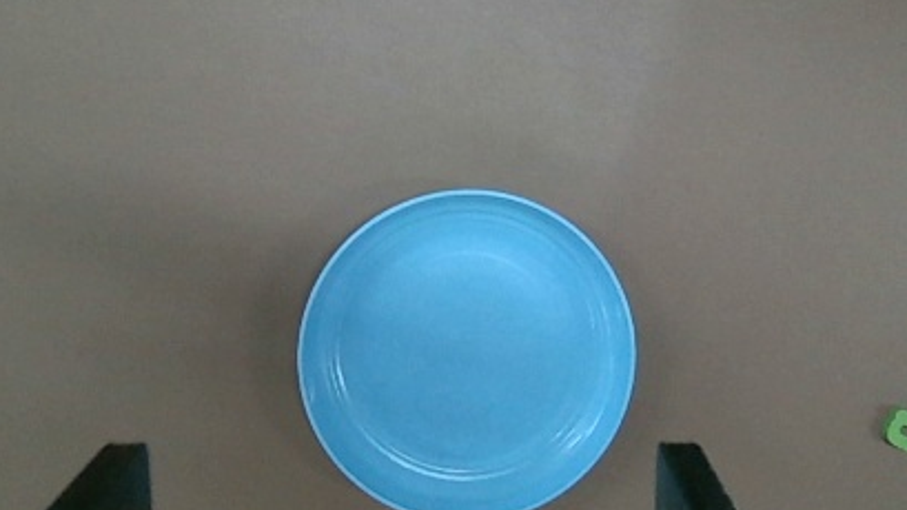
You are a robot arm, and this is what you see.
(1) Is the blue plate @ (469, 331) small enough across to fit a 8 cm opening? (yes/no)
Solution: No
